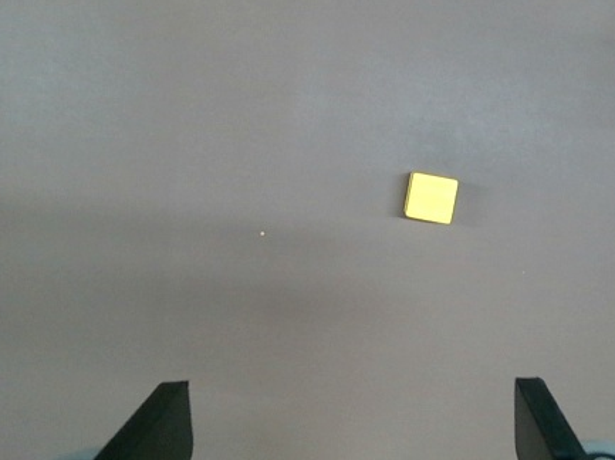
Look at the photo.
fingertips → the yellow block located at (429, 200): 45 cm.
